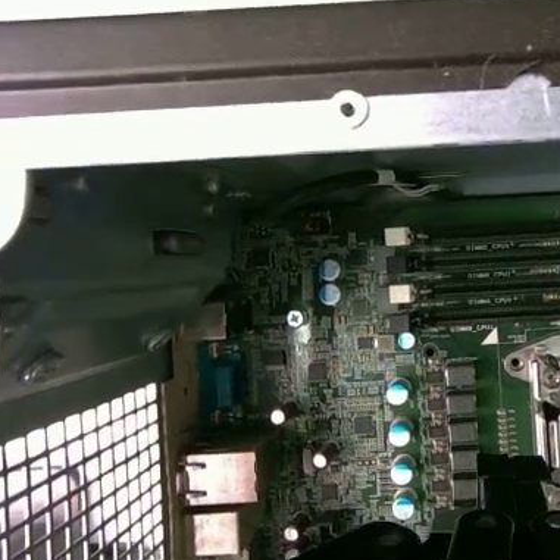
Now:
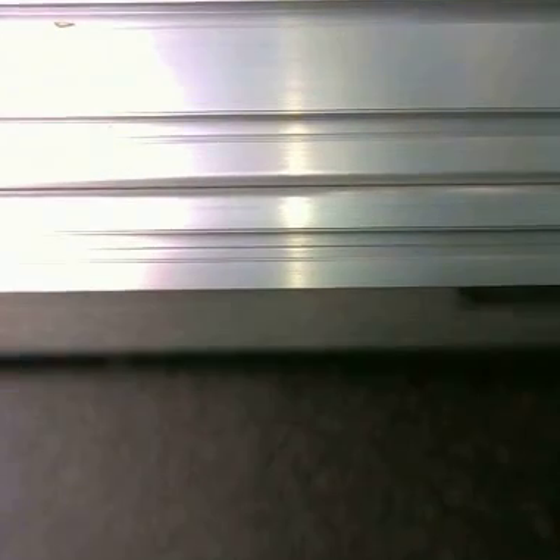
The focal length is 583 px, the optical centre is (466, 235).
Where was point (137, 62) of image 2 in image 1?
hidden
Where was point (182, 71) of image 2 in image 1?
hidden
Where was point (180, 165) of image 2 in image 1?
hidden
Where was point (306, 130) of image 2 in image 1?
hidden
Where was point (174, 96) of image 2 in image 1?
hidden
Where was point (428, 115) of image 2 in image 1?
out of view
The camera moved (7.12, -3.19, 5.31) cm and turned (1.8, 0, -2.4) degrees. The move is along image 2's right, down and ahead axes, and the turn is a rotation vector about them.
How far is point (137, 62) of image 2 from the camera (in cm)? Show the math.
Match in image 1: hidden, so can't triangulate
Depth by eye ≈ 20.5 cm
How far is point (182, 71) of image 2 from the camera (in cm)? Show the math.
Match in image 1: hidden, so can't triangulate
Depth by eye ≈ 20.4 cm
